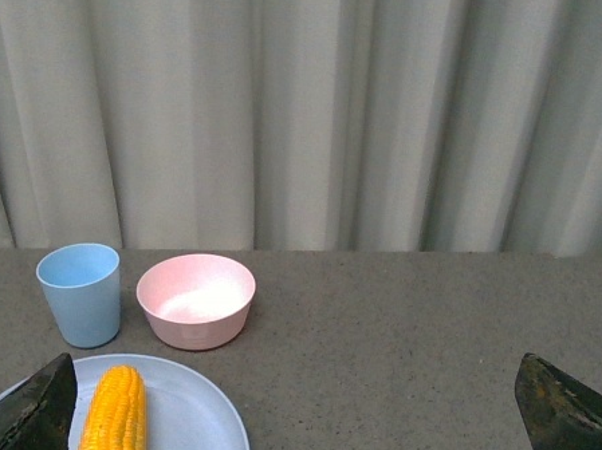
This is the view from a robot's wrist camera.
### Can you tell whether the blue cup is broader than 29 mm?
Yes.

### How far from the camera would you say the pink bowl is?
586 mm.

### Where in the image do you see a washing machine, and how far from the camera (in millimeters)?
Not in the image.

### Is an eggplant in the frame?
No.

